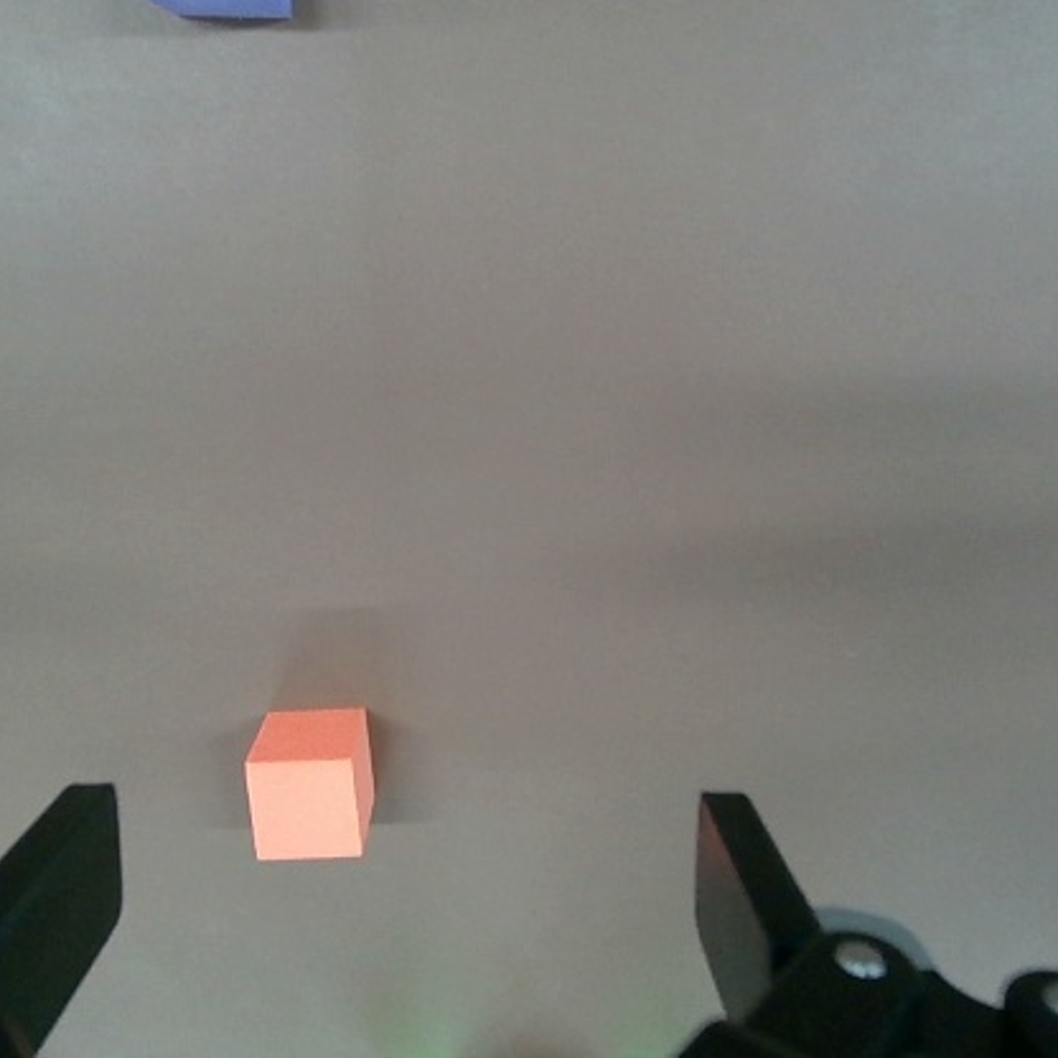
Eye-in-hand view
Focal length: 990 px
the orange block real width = 7.1 cm
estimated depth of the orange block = 54.5 cm
